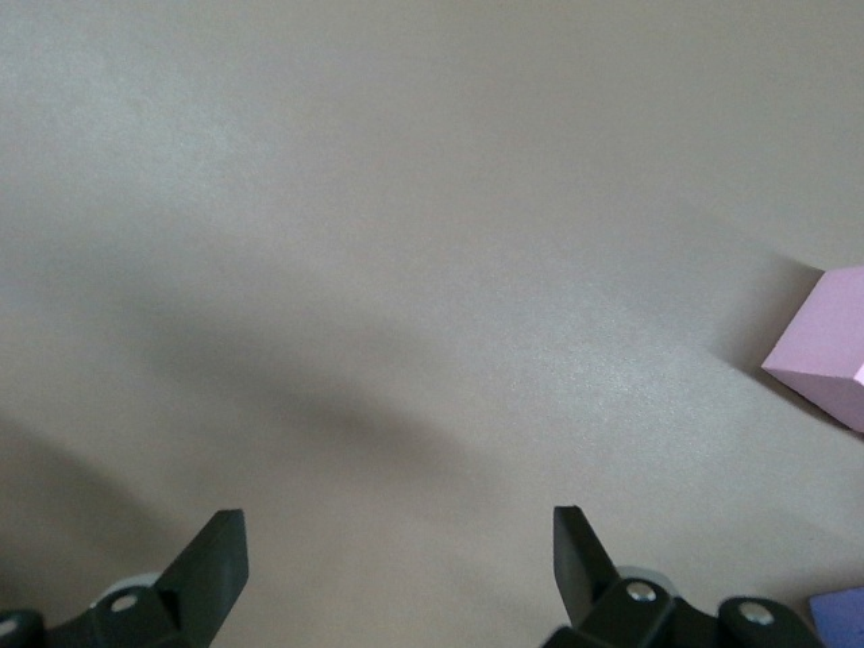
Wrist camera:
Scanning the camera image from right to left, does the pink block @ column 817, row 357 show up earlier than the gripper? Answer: yes
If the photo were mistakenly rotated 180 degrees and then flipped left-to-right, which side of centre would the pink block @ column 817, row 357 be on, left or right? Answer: right
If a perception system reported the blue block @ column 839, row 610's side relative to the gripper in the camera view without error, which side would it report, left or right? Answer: right
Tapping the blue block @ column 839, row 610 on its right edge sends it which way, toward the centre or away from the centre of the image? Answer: toward the centre
